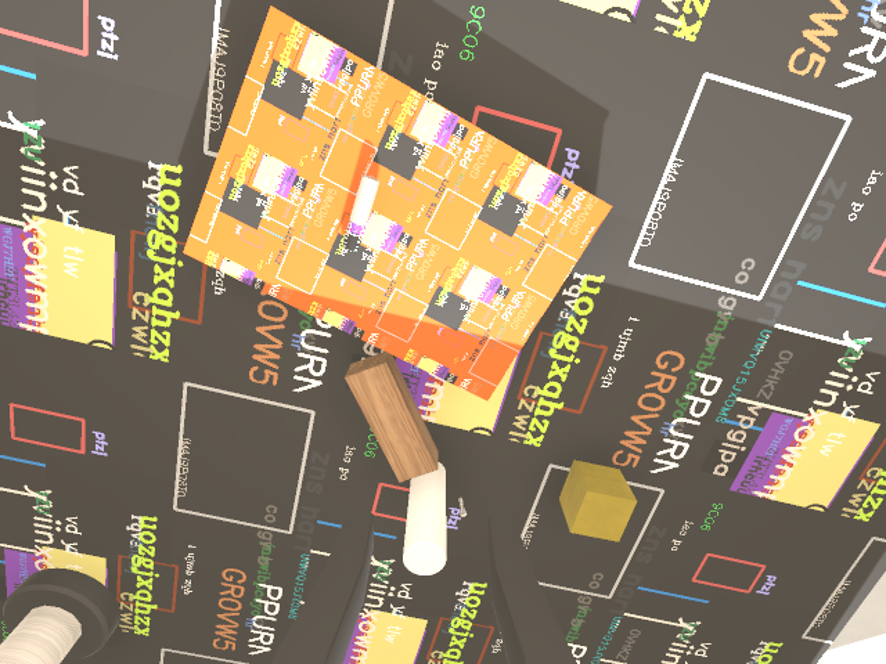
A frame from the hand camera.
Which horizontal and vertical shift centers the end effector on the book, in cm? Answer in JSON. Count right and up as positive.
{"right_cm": -0.4, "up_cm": 7.4}

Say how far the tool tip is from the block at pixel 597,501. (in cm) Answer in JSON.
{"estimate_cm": 23.9}

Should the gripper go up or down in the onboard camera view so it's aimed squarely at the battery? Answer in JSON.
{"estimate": "up"}

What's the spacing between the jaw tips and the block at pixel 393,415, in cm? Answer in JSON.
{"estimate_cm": 19.4}

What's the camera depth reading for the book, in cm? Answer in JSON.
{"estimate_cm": 30.0}

